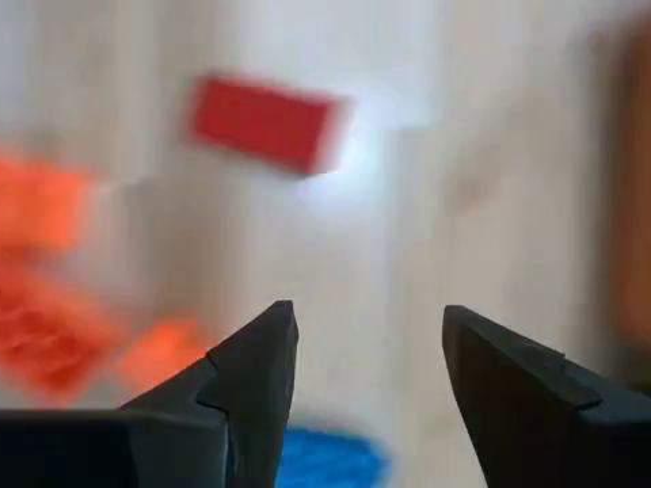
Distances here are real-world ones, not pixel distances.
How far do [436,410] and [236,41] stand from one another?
20.0cm

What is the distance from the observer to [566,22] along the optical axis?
22.3 centimetres

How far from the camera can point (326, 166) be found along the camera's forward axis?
204 mm

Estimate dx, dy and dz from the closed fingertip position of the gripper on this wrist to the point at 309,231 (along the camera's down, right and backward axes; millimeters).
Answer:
(-25, -20, -96)

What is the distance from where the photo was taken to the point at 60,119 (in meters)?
0.18

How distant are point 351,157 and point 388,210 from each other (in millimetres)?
31

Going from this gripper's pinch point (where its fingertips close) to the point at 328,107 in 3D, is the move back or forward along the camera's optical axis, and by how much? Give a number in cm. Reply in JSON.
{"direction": "forward", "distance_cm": 7.0}

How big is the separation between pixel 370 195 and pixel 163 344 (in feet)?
0.38

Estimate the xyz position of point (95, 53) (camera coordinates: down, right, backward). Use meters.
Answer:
(-0.078, -0.094, -0.181)

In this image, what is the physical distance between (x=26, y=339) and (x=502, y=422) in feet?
0.56

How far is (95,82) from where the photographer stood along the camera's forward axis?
0.18m

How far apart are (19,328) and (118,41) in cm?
12.1

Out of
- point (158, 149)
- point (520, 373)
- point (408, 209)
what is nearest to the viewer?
point (520, 373)

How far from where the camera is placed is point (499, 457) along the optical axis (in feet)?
0.25

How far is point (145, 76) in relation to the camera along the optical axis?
186 millimetres

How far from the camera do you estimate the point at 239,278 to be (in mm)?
200

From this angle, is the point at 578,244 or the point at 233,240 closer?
the point at 233,240

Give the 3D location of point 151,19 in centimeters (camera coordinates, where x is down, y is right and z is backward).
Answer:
(-9.4, -7.3, -18.4)

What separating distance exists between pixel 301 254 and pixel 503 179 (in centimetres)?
11.0

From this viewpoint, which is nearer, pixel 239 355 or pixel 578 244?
pixel 239 355

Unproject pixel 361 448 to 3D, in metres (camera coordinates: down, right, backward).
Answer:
(0.100, 0.018, -0.214)

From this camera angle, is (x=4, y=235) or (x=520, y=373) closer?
(x=520, y=373)

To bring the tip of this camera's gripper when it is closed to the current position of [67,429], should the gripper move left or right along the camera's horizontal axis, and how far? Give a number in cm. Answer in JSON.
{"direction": "left", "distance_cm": 3.4}

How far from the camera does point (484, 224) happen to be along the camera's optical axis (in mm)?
222

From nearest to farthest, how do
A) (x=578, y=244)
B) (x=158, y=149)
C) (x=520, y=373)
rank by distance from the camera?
(x=520, y=373)
(x=158, y=149)
(x=578, y=244)

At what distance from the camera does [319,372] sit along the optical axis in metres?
0.21

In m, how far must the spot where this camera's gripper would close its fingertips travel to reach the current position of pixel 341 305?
0.10
